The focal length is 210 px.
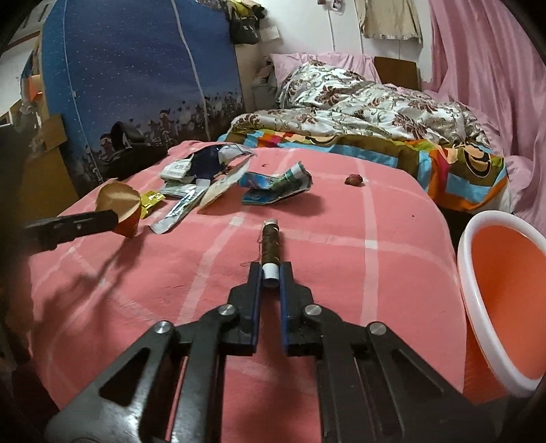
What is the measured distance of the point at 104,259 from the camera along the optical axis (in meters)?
0.17

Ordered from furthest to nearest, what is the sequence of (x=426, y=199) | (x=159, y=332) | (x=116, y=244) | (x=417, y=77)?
(x=417, y=77) → (x=426, y=199) → (x=116, y=244) → (x=159, y=332)

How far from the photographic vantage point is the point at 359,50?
5.535 feet

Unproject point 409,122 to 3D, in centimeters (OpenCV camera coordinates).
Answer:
(53.8, -36.1, 60.9)

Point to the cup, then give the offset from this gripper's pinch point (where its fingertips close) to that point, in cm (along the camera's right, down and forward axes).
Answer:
(119, 204), offset (-14.0, -4.8, 2.9)

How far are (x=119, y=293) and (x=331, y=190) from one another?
213 mm

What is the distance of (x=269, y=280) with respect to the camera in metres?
0.11

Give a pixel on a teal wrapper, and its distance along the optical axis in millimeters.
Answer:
[276,184], 181 millimeters

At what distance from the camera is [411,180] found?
9.74 inches

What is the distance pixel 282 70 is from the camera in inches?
71.18

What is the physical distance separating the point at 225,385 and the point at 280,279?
7.1cm

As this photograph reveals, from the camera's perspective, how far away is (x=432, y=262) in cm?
12.2

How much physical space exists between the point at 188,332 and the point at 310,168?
0.23 metres

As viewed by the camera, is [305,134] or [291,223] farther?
[305,134]

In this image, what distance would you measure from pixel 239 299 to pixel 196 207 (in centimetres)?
14.0

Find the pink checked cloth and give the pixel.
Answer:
[341,272]

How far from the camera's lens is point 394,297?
4.21 inches

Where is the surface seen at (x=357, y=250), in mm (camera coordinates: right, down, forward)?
(62, 24, 137)

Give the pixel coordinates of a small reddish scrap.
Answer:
(354, 180)

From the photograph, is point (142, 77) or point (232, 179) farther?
point (142, 77)

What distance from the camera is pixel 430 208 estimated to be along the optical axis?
0.609 ft
